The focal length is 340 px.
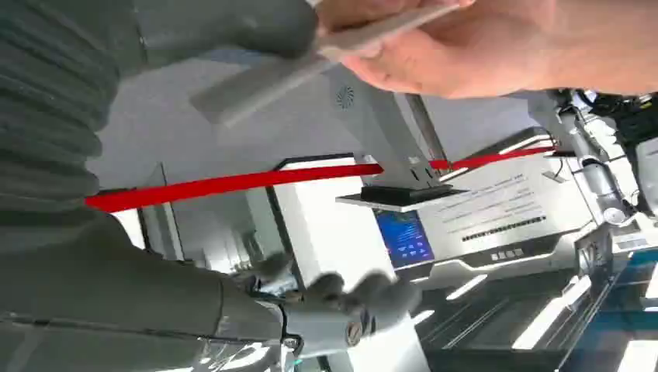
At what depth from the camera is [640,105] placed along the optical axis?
143.8 centimetres

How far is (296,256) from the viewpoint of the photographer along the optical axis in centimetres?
345.7

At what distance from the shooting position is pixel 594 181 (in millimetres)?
1614

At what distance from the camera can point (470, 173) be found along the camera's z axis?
721.1cm

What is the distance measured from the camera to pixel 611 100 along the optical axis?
1.487 meters
